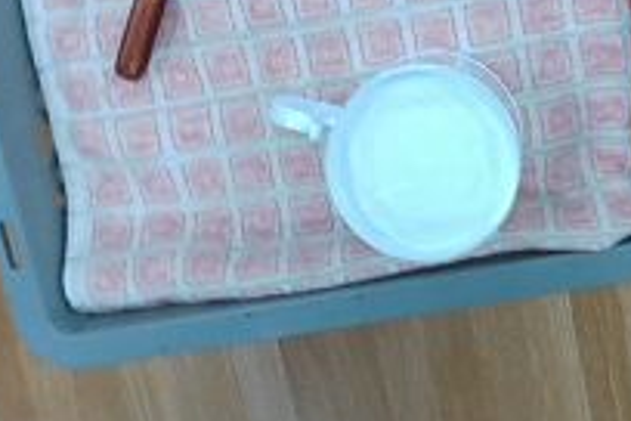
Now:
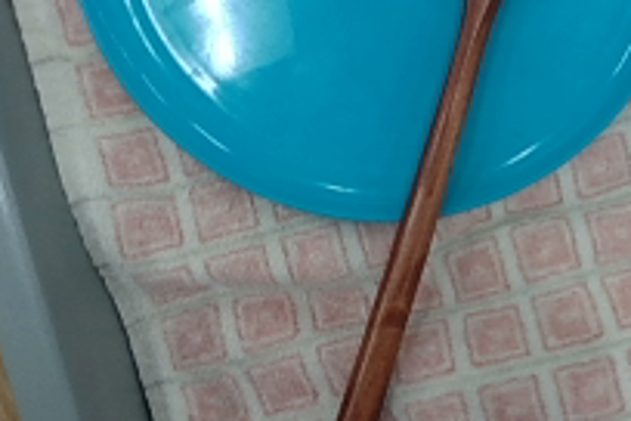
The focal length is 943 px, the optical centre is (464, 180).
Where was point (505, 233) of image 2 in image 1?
out of view
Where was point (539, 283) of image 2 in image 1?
out of view
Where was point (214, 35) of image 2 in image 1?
out of view
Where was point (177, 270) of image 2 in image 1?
out of view
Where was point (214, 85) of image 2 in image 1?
out of view
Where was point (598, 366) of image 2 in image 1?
out of view
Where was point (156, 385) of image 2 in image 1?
out of view
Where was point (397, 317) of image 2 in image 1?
out of view
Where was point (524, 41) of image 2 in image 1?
out of view
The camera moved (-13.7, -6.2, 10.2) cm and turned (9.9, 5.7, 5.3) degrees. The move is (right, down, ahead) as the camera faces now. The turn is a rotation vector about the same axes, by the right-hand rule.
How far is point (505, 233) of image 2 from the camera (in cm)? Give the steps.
Same point in image 1: out of view, so can't triangulate
Depth ≈ 28.1 cm
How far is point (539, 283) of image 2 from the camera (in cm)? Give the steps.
Same point in image 1: out of view, so can't triangulate
Depth ≈ 27.9 cm
